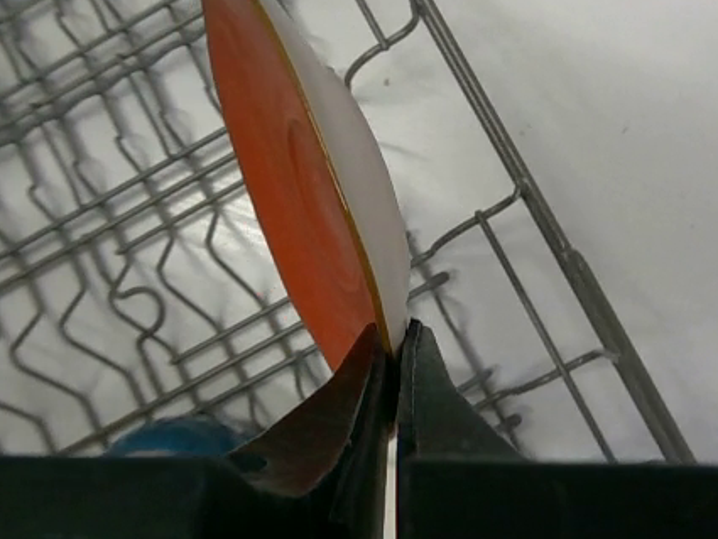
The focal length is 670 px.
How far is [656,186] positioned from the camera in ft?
1.14

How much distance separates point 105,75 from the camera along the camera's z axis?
0.40 meters

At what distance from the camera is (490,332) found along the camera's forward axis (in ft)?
1.17

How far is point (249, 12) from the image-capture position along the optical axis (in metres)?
0.14

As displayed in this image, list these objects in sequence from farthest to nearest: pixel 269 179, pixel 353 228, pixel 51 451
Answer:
pixel 51 451 → pixel 269 179 → pixel 353 228

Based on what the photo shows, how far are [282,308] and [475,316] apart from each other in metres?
0.11

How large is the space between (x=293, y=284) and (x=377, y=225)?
0.271 feet

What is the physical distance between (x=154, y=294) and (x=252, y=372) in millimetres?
72

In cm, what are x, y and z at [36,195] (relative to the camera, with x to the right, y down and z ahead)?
(-18.6, -4.3, 40.0)

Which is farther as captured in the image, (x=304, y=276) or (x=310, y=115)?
(x=304, y=276)

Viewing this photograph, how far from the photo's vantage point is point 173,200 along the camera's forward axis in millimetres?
388

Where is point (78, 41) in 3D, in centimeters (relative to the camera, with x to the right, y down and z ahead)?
(-16.4, -13.4, 40.2)

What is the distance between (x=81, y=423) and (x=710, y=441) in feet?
1.13

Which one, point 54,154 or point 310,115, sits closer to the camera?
point 310,115

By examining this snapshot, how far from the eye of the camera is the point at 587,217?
0.35m

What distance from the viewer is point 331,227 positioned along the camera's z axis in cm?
17.5

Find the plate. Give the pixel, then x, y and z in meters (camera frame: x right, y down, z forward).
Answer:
[294, 178], at (-0.017, -0.025, 0.181)

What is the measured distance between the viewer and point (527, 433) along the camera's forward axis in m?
0.35
